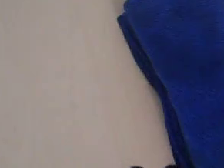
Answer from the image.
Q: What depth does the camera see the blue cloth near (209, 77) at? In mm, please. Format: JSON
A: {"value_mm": 231}
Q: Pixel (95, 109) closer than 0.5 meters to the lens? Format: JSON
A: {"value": true}
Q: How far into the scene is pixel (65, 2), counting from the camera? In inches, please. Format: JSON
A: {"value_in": 12.0}
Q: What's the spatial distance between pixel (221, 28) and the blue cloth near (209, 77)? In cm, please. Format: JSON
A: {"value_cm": 3.3}
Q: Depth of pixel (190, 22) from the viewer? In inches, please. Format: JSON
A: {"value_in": 9.5}
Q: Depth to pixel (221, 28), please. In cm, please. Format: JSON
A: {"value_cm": 23.6}
